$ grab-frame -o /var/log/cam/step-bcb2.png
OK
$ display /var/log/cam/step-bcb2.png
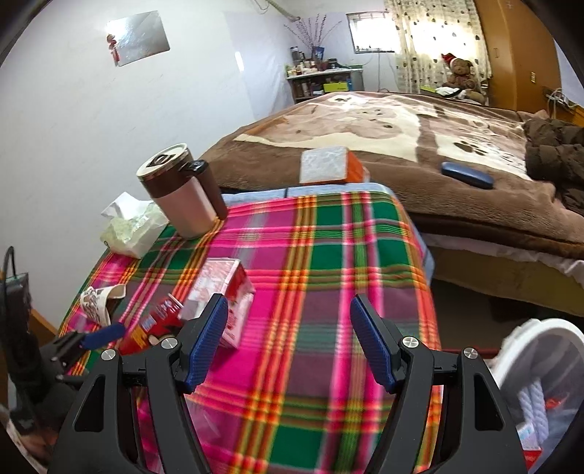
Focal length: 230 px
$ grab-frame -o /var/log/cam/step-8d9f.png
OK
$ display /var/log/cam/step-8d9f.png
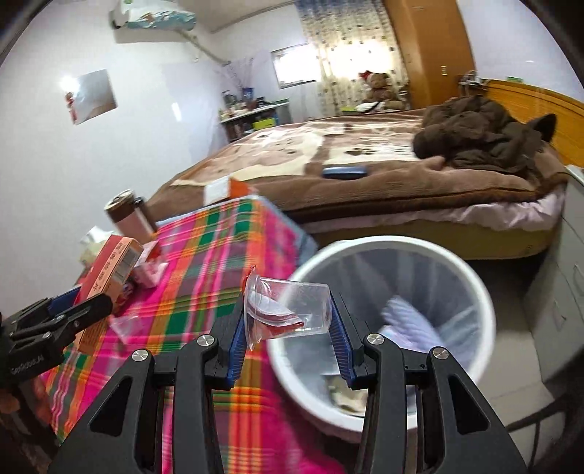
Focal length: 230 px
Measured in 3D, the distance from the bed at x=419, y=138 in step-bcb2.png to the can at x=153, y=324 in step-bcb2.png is 816 mm.
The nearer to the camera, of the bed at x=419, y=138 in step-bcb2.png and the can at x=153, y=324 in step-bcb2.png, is the can.
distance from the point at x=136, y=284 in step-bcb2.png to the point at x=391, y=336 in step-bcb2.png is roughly 344 mm
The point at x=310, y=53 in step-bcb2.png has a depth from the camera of 1866 mm.
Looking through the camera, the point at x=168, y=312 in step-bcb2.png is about 175 mm away.
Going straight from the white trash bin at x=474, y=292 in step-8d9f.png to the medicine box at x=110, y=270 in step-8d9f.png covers 353 mm.
